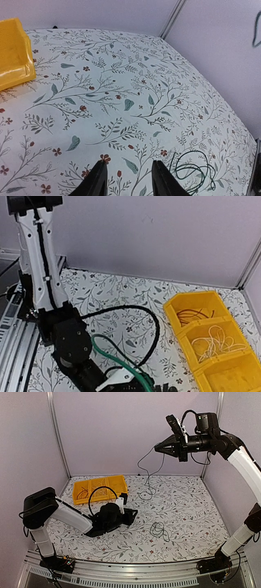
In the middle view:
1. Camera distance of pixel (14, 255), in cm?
Close to 83.5 centimeters.
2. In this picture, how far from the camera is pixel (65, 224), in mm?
Its depth is about 797 millimeters.
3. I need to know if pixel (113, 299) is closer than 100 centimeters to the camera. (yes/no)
Yes.
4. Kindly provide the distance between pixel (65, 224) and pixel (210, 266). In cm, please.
Looks like 57.5 centimeters.
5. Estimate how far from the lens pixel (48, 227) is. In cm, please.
I'd say 36.9 centimeters.
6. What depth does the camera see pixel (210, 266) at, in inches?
The depth is 35.2 inches.
